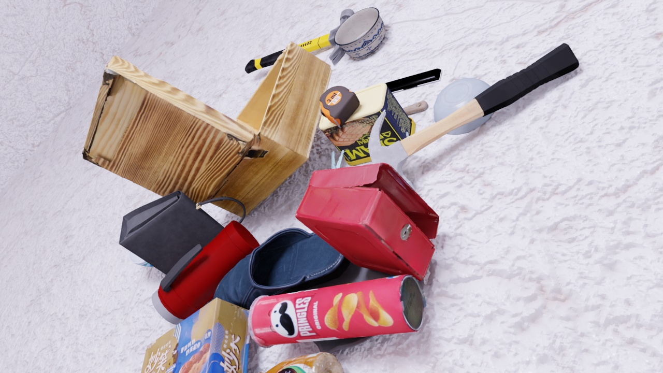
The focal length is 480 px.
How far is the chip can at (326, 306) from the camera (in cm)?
61.8
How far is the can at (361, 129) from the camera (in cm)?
82.5
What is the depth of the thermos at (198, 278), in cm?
84.9
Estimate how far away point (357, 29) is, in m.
1.03
